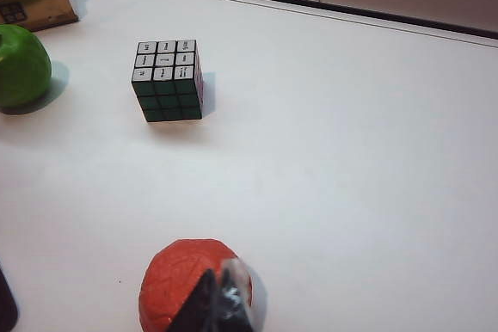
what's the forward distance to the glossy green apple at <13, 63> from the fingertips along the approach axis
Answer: ~28.2cm
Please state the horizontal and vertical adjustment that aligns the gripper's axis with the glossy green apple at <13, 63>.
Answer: left: 22.8cm / down: 6.4cm
